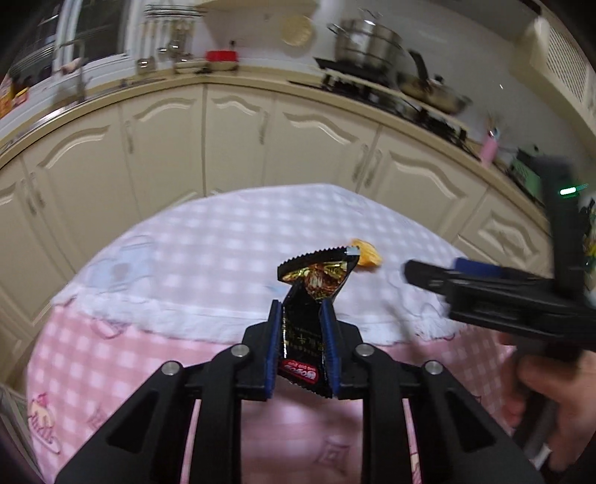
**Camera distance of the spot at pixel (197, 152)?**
It's 101.4 cm away.

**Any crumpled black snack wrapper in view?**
yes

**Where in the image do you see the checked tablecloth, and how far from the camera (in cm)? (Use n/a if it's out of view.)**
(209, 238), 21.0 cm

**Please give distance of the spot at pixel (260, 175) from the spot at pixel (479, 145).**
Approximately 110.4 cm.

